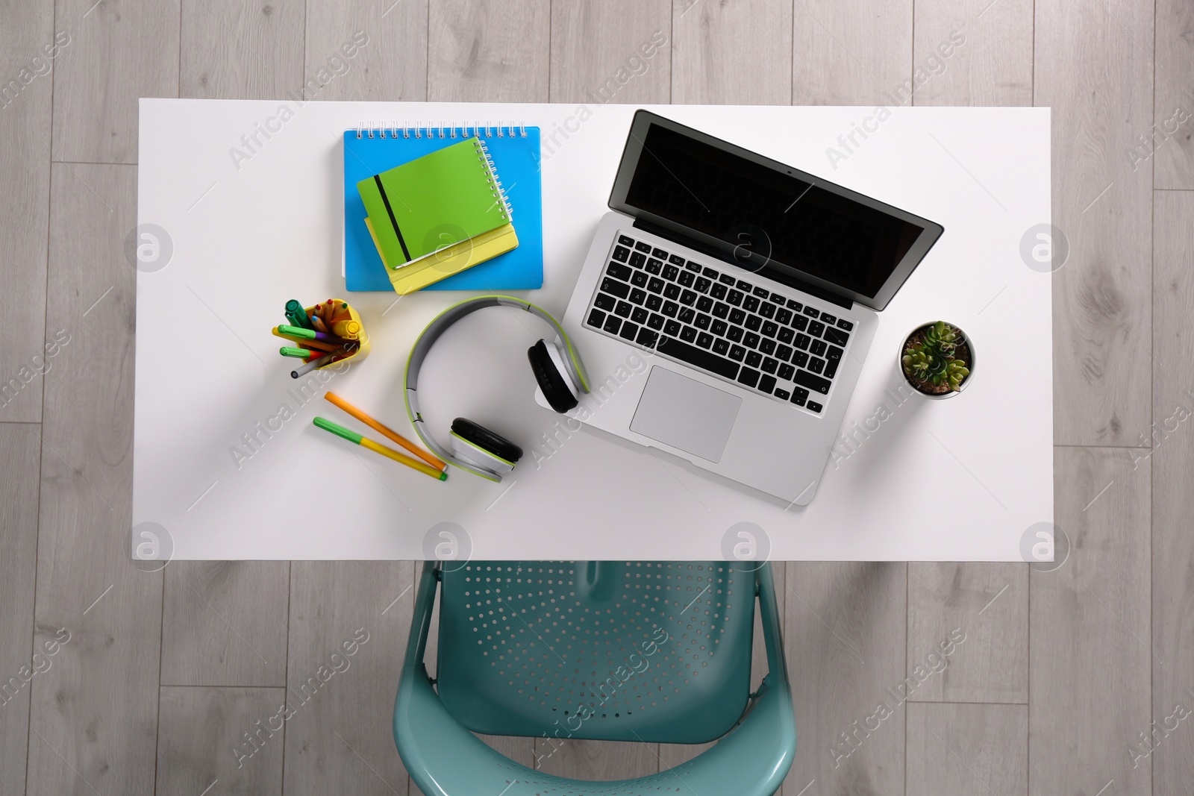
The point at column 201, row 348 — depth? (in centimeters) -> 91.4 centimeters
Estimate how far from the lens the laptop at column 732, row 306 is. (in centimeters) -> 89.3 centimeters
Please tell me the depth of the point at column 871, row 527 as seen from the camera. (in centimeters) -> 90.7 centimeters
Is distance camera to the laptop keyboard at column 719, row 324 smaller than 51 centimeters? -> No
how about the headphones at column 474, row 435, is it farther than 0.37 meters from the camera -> Yes
